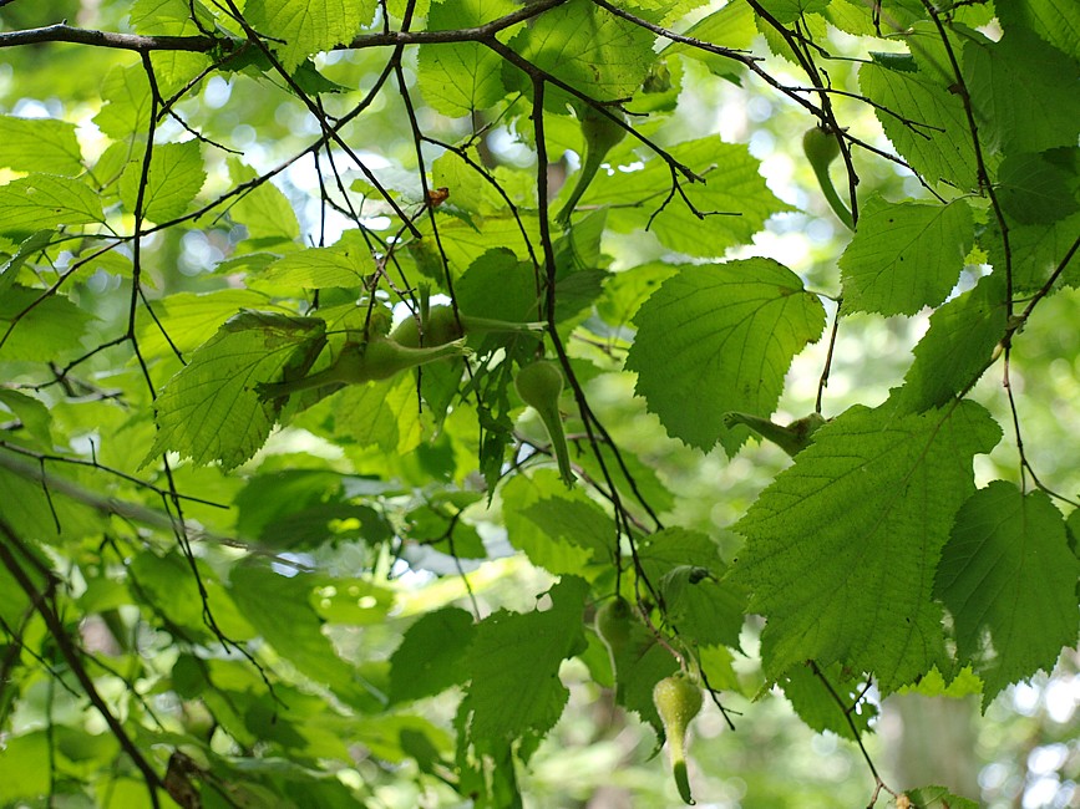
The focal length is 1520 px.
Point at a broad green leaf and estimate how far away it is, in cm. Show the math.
Pixel: (862, 542)
Edge pixels: (777, 673), (929, 412)
Size in the image = sqrt((929 - 777)**2 + (673 - 412)**2) = 302 px
Actual size ~ 8.5 cm
Depth = focal length * actual size / size in the image = 1520 * 8.5 / 302 = 42.8 cm
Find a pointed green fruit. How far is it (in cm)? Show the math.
Pixel: (454, 327)
Edge pixels: (390, 334), (544, 324)
Size in the image = sqrt((544 - 390)**2 + (334 - 324)**2) = 154 px
Actual size ~ 4.7 cm
Depth = focal length * actual size / size in the image = 1520 * 4.7 / 154 = 46.4 cm
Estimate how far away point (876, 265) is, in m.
0.45
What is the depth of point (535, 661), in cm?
51.9
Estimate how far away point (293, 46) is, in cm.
42.1
